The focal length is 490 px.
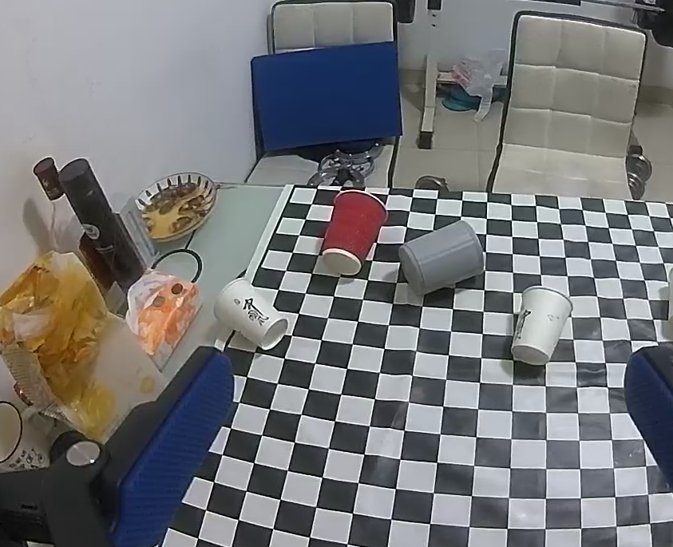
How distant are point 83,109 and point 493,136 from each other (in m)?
1.79

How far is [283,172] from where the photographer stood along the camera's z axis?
1373 millimetres

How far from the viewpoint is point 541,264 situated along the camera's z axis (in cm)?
69.1

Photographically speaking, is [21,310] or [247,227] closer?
[21,310]

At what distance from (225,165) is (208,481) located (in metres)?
0.88

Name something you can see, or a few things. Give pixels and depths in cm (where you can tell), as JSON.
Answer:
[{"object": "blue board", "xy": [328, 101], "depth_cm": 135.3}, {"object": "red cup", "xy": [352, 231], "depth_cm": 70.1}, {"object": "white cup", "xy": [251, 311], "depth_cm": 63.4}, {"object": "bowl", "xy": [176, 205], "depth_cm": 86.0}, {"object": "checkered table", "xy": [423, 464], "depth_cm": 53.2}, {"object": "mug", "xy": [1, 433]}]

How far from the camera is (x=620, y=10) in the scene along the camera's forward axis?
1732mm

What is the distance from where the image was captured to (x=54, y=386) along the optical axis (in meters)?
0.48

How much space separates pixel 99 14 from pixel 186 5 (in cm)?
29.1

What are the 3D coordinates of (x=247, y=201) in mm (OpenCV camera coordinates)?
(-160, -124, 867)

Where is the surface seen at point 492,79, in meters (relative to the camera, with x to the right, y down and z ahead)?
(0.717, -0.905, 2.093)

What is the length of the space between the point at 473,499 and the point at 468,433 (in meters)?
0.08

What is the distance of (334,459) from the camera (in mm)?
550

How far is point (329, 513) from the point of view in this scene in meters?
0.51

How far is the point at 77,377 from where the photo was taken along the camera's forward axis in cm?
49.4

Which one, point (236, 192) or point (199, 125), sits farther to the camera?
point (199, 125)

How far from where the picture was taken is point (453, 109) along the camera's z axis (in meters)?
2.22
